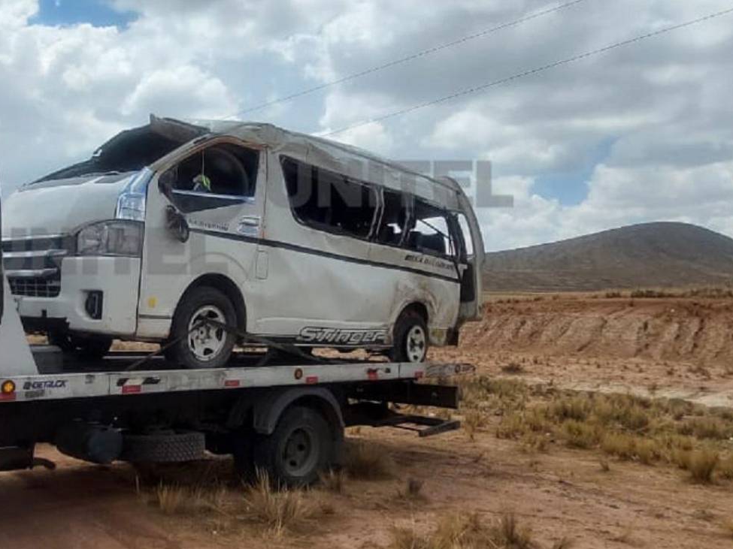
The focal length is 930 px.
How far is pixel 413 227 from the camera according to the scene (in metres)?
10.9

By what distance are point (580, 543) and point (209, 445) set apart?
353 cm

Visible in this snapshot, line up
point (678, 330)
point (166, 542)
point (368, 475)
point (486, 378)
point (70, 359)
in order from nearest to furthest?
point (166, 542), point (70, 359), point (368, 475), point (486, 378), point (678, 330)

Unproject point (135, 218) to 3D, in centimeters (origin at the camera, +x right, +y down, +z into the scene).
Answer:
(-182, -44, 726)

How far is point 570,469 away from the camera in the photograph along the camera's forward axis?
1131 centimetres

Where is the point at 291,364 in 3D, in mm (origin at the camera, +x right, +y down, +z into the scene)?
(-768, 921, 9440)

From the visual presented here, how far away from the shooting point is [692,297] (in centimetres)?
3802

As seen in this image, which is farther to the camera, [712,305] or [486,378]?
[712,305]

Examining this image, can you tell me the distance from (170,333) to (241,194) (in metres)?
1.53

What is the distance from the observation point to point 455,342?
39.1 feet

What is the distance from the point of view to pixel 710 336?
3266 centimetres

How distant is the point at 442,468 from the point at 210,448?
3.16 meters

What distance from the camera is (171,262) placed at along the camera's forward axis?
24.7 feet

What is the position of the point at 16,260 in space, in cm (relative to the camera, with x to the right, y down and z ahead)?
(-290, -12, 757)

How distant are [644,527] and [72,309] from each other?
17.1 ft

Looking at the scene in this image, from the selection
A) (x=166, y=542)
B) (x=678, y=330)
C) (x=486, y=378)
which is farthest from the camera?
(x=678, y=330)

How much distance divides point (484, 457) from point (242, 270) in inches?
199

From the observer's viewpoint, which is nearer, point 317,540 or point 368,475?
point 317,540

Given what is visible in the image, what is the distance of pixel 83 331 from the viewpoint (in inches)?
280

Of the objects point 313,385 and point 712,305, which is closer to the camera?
point 313,385

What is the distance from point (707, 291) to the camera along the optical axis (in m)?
40.9

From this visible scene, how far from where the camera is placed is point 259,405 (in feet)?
28.1

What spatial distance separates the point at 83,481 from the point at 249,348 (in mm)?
2102
